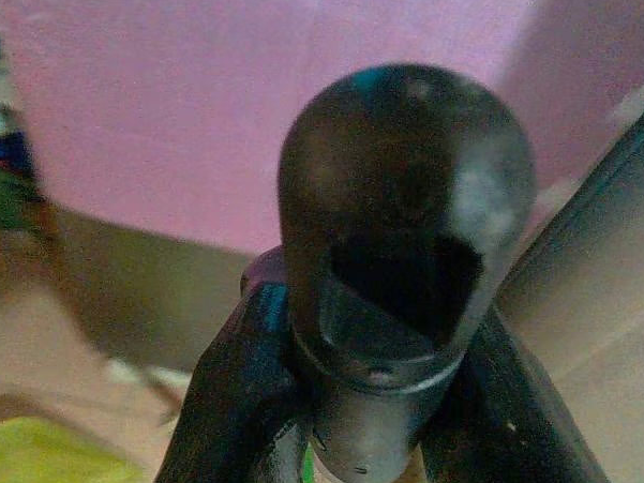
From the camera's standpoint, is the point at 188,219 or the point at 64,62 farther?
the point at 188,219

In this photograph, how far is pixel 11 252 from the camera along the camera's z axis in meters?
0.870

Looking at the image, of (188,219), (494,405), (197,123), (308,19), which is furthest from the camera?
(188,219)

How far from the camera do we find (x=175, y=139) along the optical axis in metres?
0.377

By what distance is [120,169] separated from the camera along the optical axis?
0.405 meters

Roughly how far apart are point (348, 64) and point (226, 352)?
297mm

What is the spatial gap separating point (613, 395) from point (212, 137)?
424 millimetres

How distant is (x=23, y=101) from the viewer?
0.369 metres

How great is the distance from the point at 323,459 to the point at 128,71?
0.346m

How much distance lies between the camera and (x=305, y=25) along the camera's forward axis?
0.304 metres

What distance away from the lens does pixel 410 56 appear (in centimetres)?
31.2

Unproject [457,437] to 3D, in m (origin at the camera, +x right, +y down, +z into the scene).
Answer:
(0.020, 0.028, 0.063)

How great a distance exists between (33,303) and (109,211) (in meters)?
0.540

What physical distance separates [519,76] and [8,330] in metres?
0.927

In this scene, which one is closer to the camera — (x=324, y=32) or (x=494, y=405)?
(x=494, y=405)

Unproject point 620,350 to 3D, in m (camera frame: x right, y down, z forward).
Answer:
(0.273, 0.100, 0.399)

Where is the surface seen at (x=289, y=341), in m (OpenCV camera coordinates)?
(-0.005, 0.015, 0.065)

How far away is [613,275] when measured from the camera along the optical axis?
1.416 feet

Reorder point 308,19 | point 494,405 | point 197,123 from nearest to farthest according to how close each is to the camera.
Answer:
point 494,405 → point 308,19 → point 197,123

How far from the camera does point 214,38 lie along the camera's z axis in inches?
12.43

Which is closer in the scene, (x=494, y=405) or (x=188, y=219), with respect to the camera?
(x=494, y=405)

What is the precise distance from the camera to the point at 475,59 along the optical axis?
0.310 meters

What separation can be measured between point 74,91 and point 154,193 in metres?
0.110
